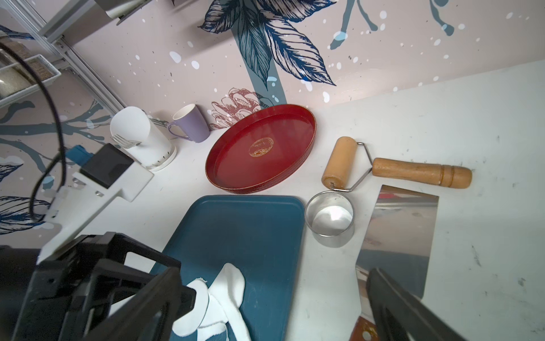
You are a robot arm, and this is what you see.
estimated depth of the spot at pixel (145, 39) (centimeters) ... 54.6
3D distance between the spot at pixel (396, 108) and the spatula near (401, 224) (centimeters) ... 26.7
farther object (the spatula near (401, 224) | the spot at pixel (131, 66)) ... spot at pixel (131, 66)
